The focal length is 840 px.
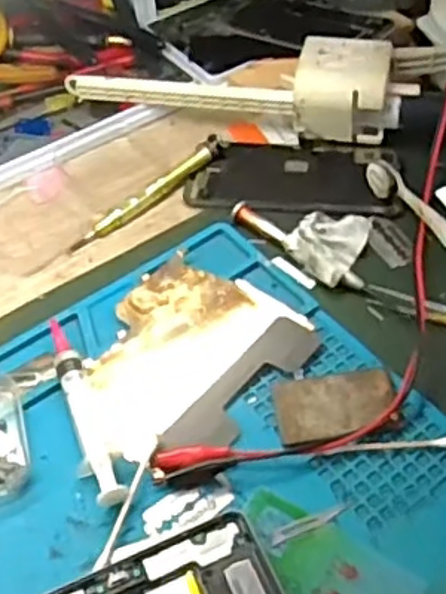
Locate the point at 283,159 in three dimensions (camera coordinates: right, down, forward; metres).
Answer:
(0.040, -0.092, 0.552)

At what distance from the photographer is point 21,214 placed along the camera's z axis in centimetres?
53.2

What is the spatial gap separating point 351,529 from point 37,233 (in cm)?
26.4

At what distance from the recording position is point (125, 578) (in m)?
0.366

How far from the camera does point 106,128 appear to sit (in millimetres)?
572

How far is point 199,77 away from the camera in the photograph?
1.977ft

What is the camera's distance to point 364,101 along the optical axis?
0.520 meters

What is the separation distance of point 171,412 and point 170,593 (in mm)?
90

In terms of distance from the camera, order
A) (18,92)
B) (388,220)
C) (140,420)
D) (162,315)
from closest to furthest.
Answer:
(140,420)
(162,315)
(388,220)
(18,92)

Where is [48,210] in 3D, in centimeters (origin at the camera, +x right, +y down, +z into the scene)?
(-11.1, -5.6, 53.5)

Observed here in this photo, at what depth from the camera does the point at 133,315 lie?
1.518 feet

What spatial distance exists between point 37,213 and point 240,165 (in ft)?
0.438

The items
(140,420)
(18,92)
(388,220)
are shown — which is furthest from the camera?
(18,92)

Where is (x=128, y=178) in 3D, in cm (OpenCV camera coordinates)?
(-6.2, -7.8, 55.3)

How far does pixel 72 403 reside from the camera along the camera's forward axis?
1.381 ft

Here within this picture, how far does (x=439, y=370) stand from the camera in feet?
1.448

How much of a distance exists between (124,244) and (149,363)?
103mm

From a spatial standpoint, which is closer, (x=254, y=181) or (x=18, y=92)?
(x=254, y=181)

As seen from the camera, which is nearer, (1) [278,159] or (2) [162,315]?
(2) [162,315]

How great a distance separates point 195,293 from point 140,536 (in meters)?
0.139

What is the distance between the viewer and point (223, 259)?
19.28 inches

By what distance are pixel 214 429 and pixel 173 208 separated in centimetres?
16.9

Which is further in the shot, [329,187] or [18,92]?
[18,92]
